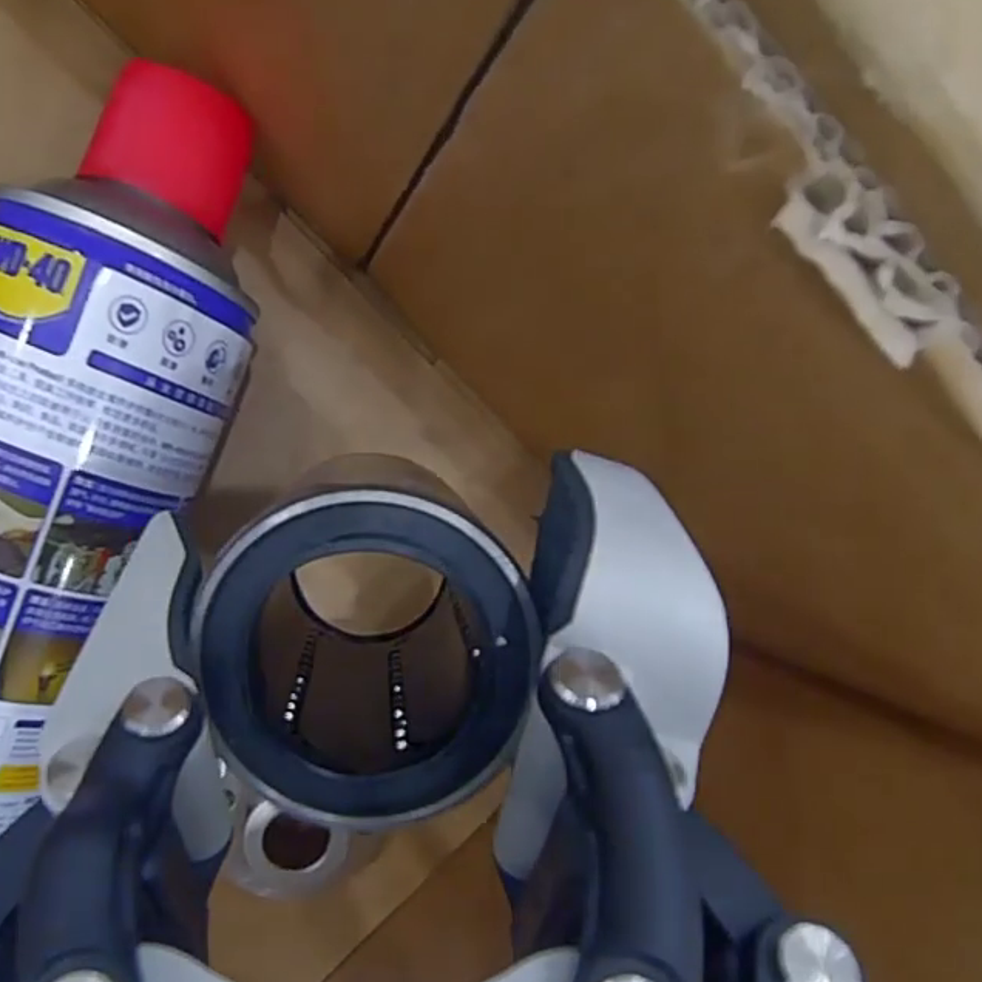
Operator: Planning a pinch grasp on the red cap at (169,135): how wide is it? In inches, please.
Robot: 1.3 in
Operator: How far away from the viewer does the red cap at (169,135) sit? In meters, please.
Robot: 0.158 m
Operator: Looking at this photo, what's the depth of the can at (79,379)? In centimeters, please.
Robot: 14.5 cm
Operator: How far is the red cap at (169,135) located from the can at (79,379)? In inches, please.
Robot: 2.3 in
